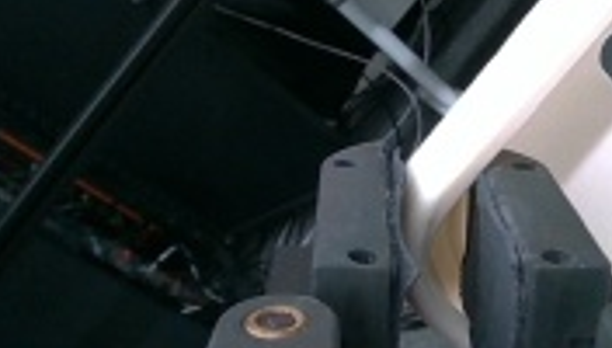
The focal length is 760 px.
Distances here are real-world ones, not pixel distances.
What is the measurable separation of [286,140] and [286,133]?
0.74 inches

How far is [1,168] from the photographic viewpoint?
69.11 inches

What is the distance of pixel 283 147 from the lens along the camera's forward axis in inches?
67.04

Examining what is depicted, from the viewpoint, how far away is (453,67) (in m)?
1.786

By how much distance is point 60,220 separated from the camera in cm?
177.7

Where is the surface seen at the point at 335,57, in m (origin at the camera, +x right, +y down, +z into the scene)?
(0.076, -0.277, 1.830)

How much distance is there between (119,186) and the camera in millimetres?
1806

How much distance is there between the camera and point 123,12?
4.839ft

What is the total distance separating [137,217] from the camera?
6.034 feet

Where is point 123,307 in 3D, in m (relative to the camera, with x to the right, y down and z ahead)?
(-0.327, 0.245, 1.397)

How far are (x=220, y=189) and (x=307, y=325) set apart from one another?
1.749m

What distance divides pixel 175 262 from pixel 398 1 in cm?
80.1

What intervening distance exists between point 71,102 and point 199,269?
49.2 centimetres

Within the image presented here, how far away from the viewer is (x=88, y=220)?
1828 mm

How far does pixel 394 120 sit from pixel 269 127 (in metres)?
0.322

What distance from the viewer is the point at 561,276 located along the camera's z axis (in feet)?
0.253

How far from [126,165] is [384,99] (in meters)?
0.632

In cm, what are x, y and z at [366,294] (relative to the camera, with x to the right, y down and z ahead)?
(0.7, 1.3, 8.3)
